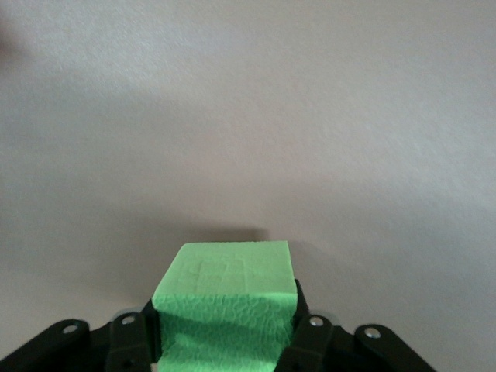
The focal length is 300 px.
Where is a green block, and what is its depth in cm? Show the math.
Position in the image: (225, 298)
Edges: (154, 306), (295, 306)
Span in pixels = 295 - 154 = 141 px
Physical span ~ 5.8 cm
Depth = focal length * physical span / span in pixels = 300 * 5.8 / 141 = 12.3 cm
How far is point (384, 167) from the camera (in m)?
0.187
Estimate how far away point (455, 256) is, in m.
0.197
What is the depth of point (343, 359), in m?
0.103
